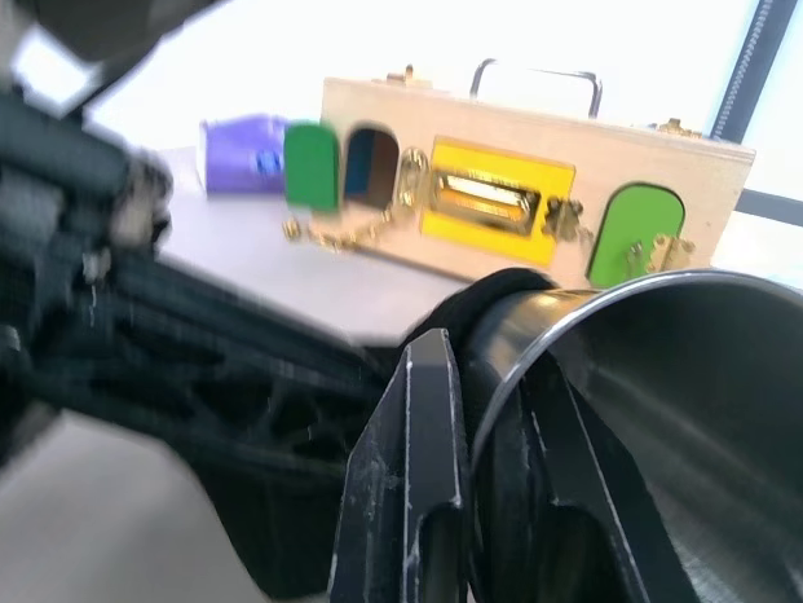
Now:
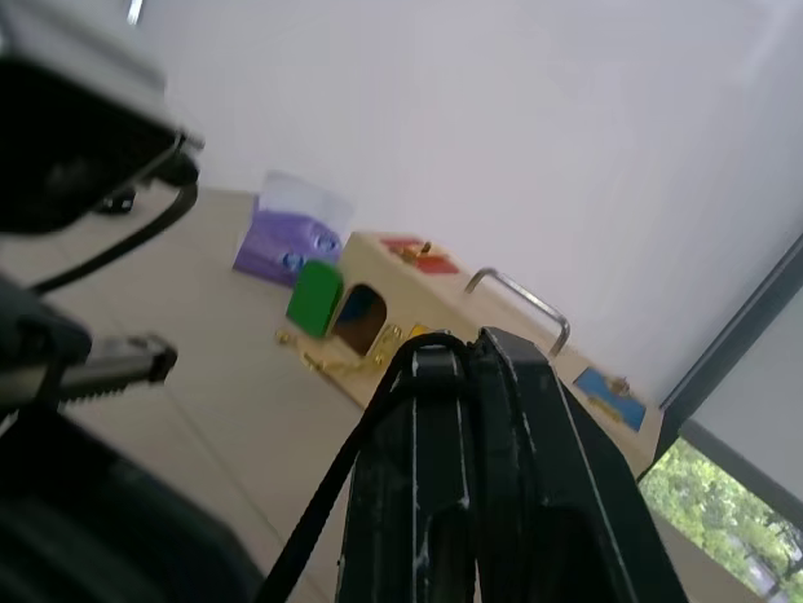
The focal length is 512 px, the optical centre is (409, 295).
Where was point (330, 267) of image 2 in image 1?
[317, 125]
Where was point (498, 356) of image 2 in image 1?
on the gripper
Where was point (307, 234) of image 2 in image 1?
[270, 130]
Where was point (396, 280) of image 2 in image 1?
[393, 103]
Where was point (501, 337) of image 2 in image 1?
on the gripper
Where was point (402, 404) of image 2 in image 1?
on the gripper
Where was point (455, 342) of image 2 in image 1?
on the gripper
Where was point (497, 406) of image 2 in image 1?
on the gripper
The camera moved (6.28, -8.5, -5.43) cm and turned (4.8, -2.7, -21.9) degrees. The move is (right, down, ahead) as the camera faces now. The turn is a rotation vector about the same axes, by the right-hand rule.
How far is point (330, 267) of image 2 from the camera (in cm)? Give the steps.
Match in image 1: (317, 125)
Lens distortion: small
Without the rotation = (317, 125) rotated by (-4.8, 2.7, 21.9) degrees = (403, 154)
Shift in y = 154 - 267 = -113 px
Pixels from centre = 154 - 295 = -141 px
Depth = (focal length * move down - pixels from centre * move ahead) / shift = (512 * (-8.5) - (-141) * (-5.43)) / (-113) = (-4352 - 765.63) / (-113) = -5117.63 / (-113) = 45.3 cm
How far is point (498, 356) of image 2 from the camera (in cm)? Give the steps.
Match in image 1: it moves with the camera, so can't triangulate
Depth by eye ≈ 7.9 cm
